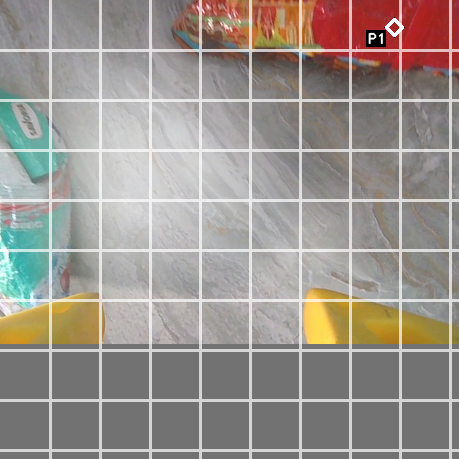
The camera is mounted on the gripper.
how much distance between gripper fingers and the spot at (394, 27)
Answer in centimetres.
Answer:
Roughly 12.4 centimetres.
